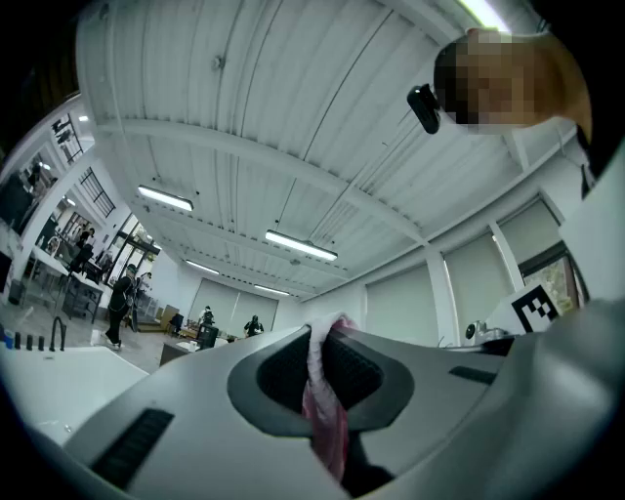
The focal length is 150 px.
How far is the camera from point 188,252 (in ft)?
12.533

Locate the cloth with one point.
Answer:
[327, 415]

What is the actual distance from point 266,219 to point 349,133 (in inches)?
68.88

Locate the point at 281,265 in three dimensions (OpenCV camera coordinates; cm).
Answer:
(-88.8, 35.1, 377.5)

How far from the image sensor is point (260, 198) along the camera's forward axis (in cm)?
199.7

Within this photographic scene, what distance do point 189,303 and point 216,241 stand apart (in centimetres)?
313.7

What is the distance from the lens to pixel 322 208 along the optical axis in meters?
2.015

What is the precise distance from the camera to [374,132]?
1101 millimetres

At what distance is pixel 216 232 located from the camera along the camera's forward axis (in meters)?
2.655

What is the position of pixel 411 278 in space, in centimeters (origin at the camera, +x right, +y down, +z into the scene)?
(170.2, 48.3, 234.3)

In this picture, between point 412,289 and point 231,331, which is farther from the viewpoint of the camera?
point 231,331

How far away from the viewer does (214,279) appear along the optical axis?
502.2 centimetres

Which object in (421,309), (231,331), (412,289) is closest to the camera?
(421,309)

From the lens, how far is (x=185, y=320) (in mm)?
3967

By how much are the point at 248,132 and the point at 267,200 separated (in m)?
0.946

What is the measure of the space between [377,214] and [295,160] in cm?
112.7

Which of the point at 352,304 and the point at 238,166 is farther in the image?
the point at 352,304

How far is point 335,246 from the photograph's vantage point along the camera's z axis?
2.742 metres
